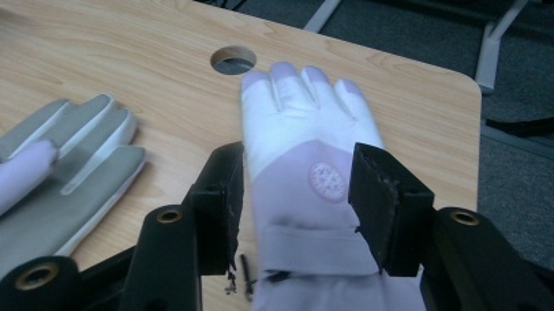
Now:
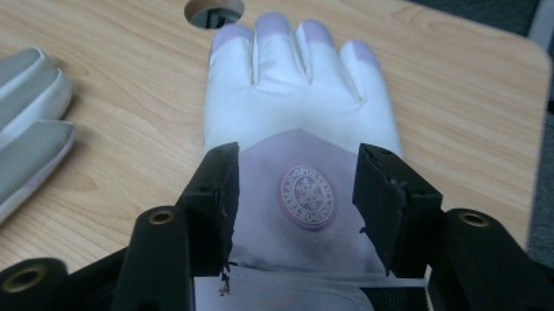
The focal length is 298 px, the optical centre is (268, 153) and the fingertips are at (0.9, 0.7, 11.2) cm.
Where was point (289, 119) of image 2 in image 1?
[308, 133]
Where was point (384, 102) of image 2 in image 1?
[369, 120]
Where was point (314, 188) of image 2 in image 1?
[331, 177]
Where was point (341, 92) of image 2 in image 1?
[340, 114]
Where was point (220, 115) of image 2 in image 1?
[258, 134]
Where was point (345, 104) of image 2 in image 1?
[344, 122]
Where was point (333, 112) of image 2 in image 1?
[337, 127]
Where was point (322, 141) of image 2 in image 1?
[331, 146]
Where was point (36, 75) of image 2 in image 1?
[110, 113]
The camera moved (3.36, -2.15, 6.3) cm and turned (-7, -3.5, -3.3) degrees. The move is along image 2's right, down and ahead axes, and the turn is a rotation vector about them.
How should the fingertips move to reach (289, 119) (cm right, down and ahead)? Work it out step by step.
In image 1: (308, 133)
Lens distortion: small
Without the rotation = (308, 133) rotated by (7, 3.5, 3.3) degrees = (330, 98)
Parallax in x = 330 - 289 = 41 px
Pixels from centre = 330 - 268 = 62 px
Depth = (focal length * move right - pixels from centre * move ahead) / parallax = (298 * 3.36 - 62 * 6.3) / 41 = (1001.28 - 390.6) / 41 = 610.68 / 41 = 14.9 cm
Right of the camera = (x - centre x) * depth / focal length = (289 - 268) * 14.9 / 298 = 1.1 cm
Down from the camera = (y - centre y) * depth / focal length = (119 - 153) * 14.9 / 298 = -1.7 cm
From the fingertips = (right, down, depth) - fingertips = (1.1, -1.7, 14.9) - (0.9, 0.7, 11.2) = (0.2, -2.4, 3.7) cm
Would the fingertips close on that exact spot? no
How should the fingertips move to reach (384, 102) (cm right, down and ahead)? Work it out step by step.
In image 1: (369, 120)
Lens distortion: small
Without the rotation = (369, 120) rotated by (7, 3.5, 3.3) degrees = (395, 88)
Parallax in y = 88 - 102 = -14 px
Pixels from centre = 88 - 153 = -65 px
Depth = (focal length * move down - pixels from centre * move ahead) / parallax = (298 * (-2.15) - (-65) * 6.3) / (-14) = (-640.7 - (-409.5)) / (-14) = -231.2 / (-14) = 16.5 cm
Right of the camera = (x - centre x) * depth / focal length = (384 - 268) * 16.5 / 298 = 6.4 cm
Down from the camera = (y - centre y) * depth / focal length = (102 - 153) * 16.5 / 298 = -2.8 cm
From the fingertips = (right, down, depth) - fingertips = (6.4, -2.8, 16.5) - (0.9, 0.7, 11.2) = (5.5, -3.5, 5.3) cm
Would the fingertips close on that exact spot? no
